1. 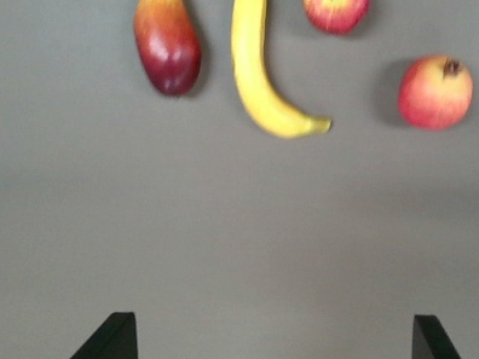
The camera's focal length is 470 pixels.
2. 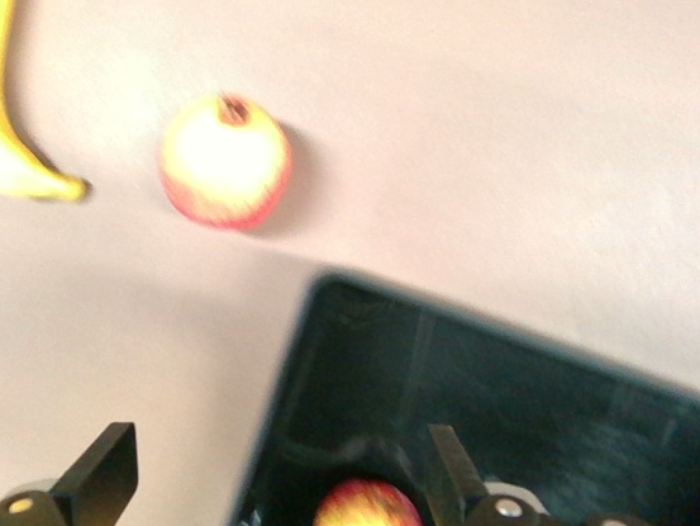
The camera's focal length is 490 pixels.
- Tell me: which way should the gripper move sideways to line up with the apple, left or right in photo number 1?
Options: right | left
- right
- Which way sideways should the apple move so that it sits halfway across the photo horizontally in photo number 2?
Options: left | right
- right
